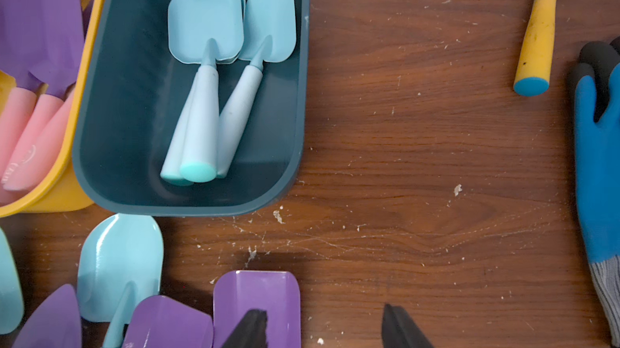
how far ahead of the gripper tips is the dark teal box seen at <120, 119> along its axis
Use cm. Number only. 16
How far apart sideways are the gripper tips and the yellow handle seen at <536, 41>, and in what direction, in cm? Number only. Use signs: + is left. -20
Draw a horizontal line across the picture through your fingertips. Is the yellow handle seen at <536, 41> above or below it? Above.
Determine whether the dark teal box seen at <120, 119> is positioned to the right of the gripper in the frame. No.
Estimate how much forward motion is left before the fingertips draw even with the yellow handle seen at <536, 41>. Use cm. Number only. 22
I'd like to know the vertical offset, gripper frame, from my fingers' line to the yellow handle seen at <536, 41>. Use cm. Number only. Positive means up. 8
